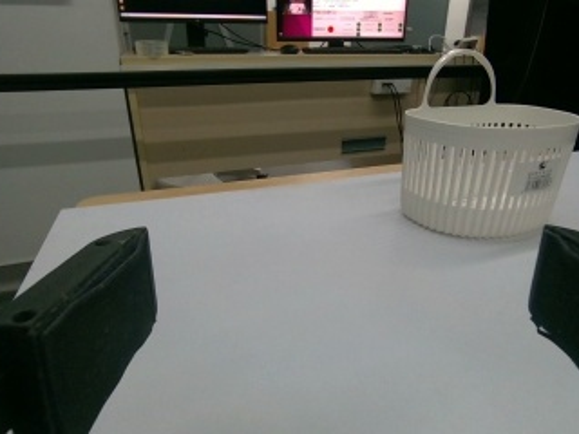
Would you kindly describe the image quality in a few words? Slightly soft and grainy, with dim lighting.
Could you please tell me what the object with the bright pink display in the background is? It is a computer monitor.
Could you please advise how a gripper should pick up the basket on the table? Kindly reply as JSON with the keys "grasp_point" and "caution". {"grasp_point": "the top of the arched handle", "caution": "lift slowly and keep it level so it does not swing or tip"}
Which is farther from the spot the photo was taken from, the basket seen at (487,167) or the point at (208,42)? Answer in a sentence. It would be the point at (208,42).
